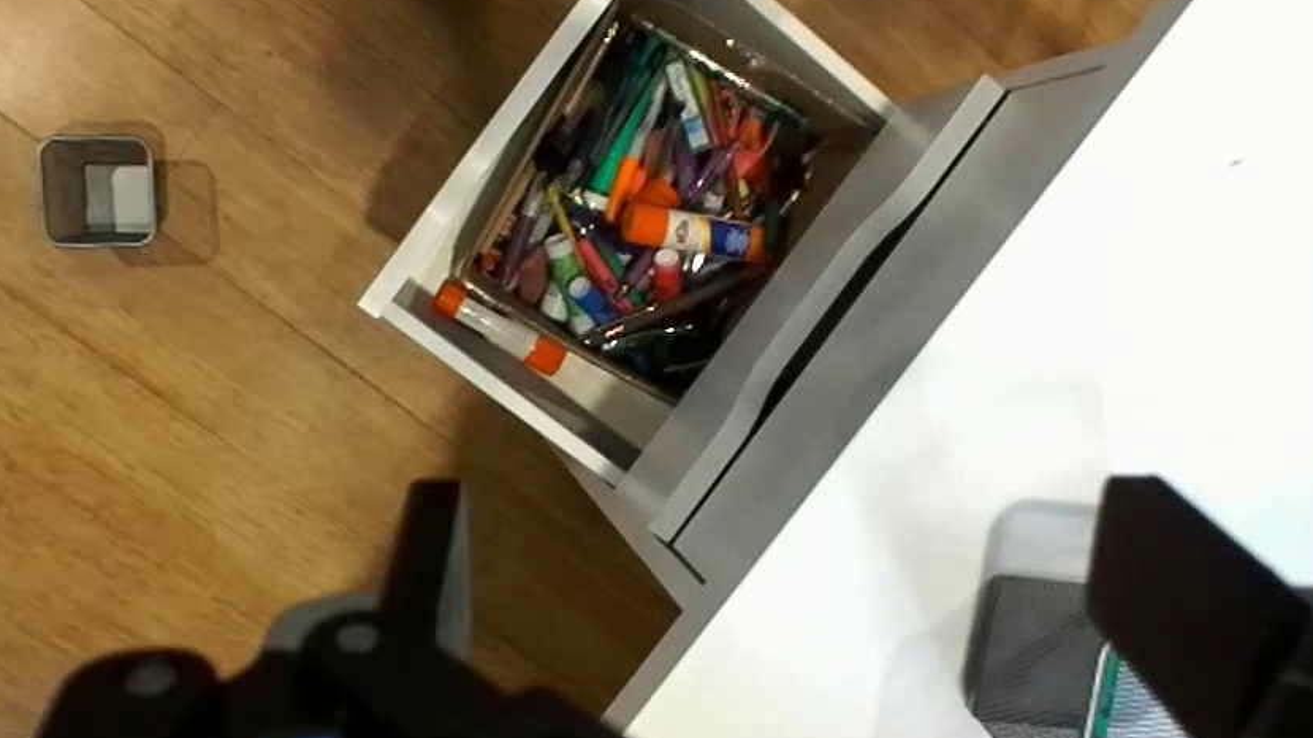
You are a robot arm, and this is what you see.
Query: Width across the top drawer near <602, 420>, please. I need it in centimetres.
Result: 23.7
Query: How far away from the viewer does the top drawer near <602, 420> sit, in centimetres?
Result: 83.6
